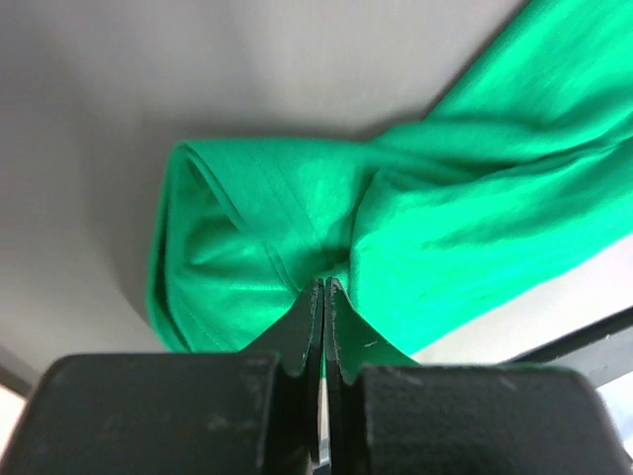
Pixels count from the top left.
Q: For the log: distance between the surface at 151,224 and the surface at 263,142?
A: approx. 2.4 inches
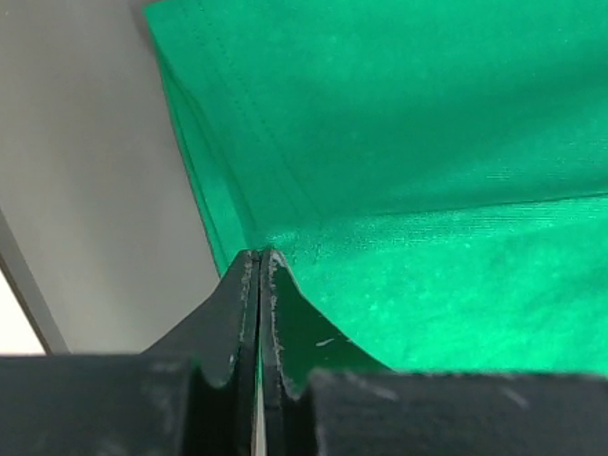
Q: For the log: distance between the surface at 43,397 and the surface at 499,26?
A: approx. 8.4 inches
